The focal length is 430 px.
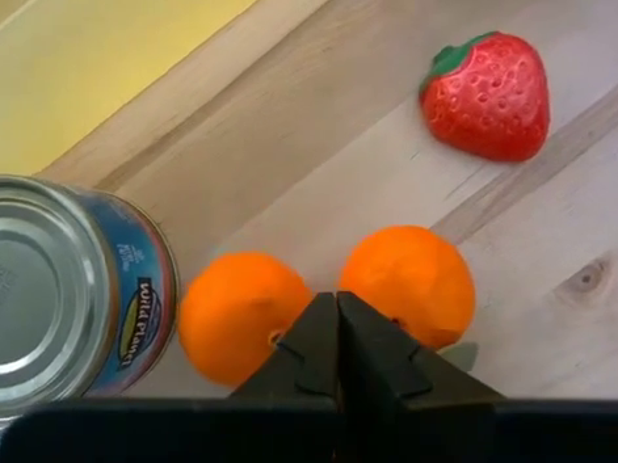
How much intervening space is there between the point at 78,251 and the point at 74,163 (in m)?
0.06

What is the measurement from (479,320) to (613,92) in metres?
0.10

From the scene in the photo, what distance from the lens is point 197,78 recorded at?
17.0 centimetres

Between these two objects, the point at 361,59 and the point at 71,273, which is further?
the point at 361,59

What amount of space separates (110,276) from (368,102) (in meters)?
0.11

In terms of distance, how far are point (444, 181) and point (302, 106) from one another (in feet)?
0.20

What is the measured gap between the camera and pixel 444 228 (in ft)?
0.51

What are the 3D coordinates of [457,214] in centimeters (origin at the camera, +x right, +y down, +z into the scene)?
(5.4, -0.6, 15.7)

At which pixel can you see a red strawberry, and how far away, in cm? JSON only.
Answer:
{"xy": [487, 95], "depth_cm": 14.1}

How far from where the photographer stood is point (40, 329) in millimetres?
122

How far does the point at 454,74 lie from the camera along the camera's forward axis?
0.14 meters

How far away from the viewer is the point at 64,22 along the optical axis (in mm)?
177

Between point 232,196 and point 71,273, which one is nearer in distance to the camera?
point 71,273

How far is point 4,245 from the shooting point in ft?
0.41

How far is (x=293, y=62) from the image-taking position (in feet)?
0.55

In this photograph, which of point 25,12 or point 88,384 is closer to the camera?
point 88,384

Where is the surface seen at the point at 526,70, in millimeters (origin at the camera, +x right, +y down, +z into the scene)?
(70, -52, 139)

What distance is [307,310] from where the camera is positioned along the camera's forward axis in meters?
0.09

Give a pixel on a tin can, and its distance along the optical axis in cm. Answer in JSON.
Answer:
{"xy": [19, 298], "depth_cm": 12.4}
